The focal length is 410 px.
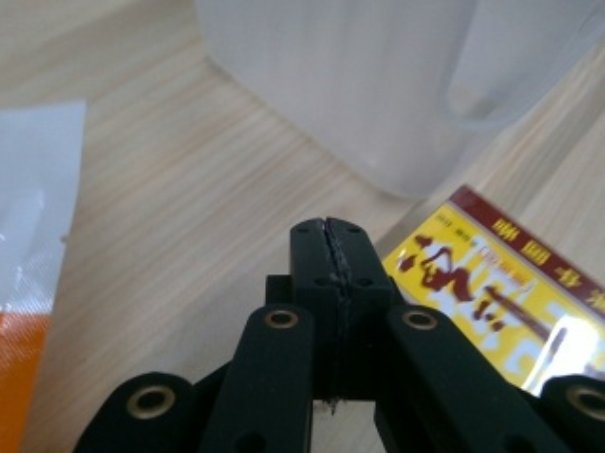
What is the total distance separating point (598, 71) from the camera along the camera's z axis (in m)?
0.218

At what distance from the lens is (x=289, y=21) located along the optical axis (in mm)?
132

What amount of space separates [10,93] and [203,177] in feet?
0.317

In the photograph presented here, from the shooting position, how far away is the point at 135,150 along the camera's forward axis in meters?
0.164

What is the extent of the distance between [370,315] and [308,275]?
0.014m

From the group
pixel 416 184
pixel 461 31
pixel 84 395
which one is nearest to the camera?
pixel 461 31

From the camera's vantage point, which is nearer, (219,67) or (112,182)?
(112,182)

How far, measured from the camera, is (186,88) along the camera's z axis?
0.185 metres

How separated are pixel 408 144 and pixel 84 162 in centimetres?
12.3

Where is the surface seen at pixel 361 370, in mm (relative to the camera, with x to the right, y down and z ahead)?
(11, 28, 79)

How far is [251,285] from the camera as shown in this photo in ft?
0.459

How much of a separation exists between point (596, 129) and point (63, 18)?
0.865ft

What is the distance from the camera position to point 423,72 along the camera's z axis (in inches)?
4.19

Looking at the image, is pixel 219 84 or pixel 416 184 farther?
pixel 219 84

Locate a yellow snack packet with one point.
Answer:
[541,313]

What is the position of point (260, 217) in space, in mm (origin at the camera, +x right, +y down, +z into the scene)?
(-16, -4, 154)

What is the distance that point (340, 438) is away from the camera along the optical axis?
117mm

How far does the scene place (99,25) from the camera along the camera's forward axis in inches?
7.93
